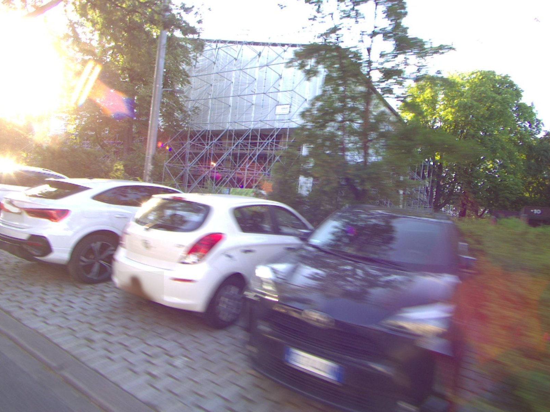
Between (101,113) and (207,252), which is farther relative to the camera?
(101,113)

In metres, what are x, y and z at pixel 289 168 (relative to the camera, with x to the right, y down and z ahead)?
(0.41, -0.97, 9.06)

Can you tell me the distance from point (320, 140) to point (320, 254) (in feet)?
15.1

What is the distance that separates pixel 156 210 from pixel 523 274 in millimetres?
4934

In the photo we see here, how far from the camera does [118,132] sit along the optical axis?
31587 millimetres

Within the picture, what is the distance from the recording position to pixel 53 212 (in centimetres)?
478

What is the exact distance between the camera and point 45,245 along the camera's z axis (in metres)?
4.75

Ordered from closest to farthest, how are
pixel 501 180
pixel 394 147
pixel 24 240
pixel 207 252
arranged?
pixel 207 252, pixel 24 240, pixel 394 147, pixel 501 180

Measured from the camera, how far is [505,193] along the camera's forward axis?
119ft

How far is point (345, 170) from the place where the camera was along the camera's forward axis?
677 centimetres

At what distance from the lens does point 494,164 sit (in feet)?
116

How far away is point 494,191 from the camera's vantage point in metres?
38.6

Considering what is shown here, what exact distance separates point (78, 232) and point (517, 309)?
18.7ft

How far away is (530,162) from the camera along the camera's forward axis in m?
40.4

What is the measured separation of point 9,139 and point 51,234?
47.0m

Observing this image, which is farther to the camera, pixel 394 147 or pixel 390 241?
pixel 394 147

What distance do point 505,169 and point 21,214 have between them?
144 ft

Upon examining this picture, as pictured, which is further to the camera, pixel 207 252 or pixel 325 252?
pixel 207 252

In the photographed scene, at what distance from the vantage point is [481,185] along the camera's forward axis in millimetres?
35533

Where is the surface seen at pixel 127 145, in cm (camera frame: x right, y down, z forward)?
(-1263, -501, 3005)

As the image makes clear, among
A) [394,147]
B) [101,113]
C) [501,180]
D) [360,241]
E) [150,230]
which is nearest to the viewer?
[150,230]

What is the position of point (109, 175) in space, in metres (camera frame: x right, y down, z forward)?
(-7.24, -1.29, 15.29)

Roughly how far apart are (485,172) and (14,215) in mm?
42884
